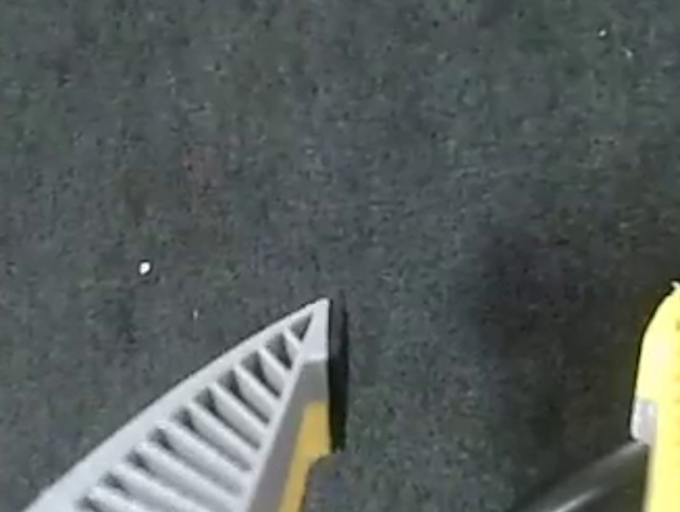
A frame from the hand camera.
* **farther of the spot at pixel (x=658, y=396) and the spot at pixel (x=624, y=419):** spot at pixel (x=624, y=419)
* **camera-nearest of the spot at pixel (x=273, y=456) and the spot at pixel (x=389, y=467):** spot at pixel (x=273, y=456)
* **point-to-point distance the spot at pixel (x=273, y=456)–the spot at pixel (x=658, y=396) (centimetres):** 4.2
